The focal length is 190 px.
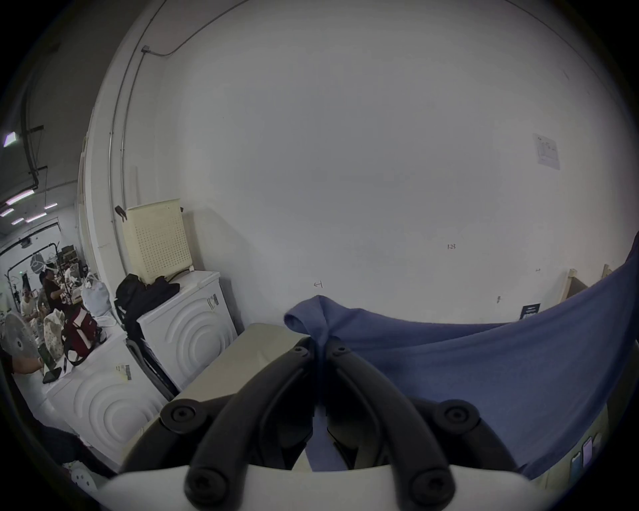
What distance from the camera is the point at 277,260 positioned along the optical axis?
3.279 feet

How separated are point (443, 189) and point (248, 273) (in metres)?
1.119

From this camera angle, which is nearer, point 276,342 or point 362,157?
point 362,157

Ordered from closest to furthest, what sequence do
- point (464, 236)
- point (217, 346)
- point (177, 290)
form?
point (464, 236)
point (177, 290)
point (217, 346)

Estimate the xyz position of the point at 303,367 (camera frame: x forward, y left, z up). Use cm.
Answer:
(7.8, 0.8, -5.1)

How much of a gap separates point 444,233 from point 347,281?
506 millimetres

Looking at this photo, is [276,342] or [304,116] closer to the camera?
[304,116]

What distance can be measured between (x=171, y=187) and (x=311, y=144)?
1.185 meters

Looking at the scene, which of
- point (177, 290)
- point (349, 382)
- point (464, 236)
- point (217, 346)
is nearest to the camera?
point (349, 382)

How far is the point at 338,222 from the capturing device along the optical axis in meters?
0.836

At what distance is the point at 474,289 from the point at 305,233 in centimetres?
88.6

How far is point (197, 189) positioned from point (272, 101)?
73.7 cm

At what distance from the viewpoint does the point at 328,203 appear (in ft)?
2.705

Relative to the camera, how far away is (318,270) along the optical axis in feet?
3.082

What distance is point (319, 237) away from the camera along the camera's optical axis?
0.888m

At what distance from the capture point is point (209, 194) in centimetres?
102.1

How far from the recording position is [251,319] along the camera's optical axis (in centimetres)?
122.1

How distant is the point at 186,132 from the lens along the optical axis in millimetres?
938

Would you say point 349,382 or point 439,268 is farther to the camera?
point 439,268

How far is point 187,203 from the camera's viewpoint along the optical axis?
110.7 centimetres

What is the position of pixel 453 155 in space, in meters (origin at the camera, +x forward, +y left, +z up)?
(0.590, -0.559, 0.422)

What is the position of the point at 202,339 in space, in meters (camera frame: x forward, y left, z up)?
(0.863, 0.654, -0.465)

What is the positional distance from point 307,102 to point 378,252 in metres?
0.784
